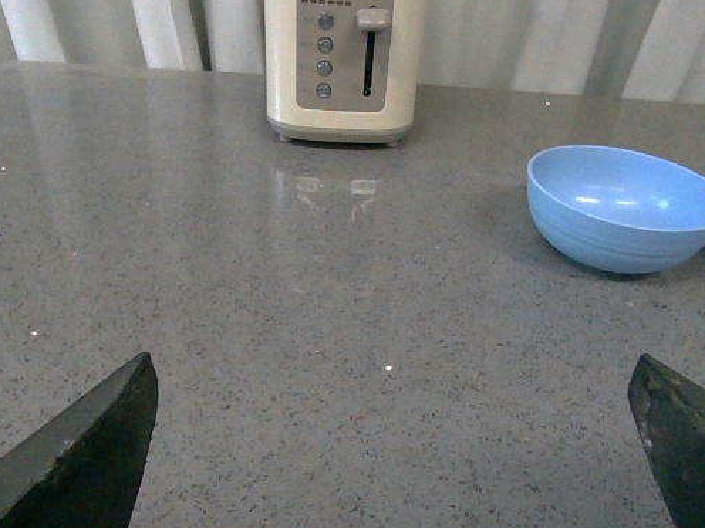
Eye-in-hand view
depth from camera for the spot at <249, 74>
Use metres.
~0.789 metres

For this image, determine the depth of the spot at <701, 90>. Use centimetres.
~78.4 centimetres

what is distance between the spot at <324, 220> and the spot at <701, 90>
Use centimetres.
~63.3 centimetres

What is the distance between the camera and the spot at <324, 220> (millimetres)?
~457 millimetres

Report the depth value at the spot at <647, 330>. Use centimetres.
~35.8 centimetres

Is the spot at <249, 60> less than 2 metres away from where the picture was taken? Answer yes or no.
yes

